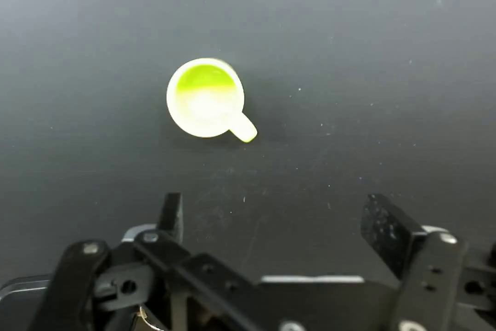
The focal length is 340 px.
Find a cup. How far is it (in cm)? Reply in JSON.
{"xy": [205, 98], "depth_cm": 46.4}
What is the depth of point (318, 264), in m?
0.556
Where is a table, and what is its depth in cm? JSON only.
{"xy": [53, 184], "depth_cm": 52.2}
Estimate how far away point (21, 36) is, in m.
0.450
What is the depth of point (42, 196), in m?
0.529
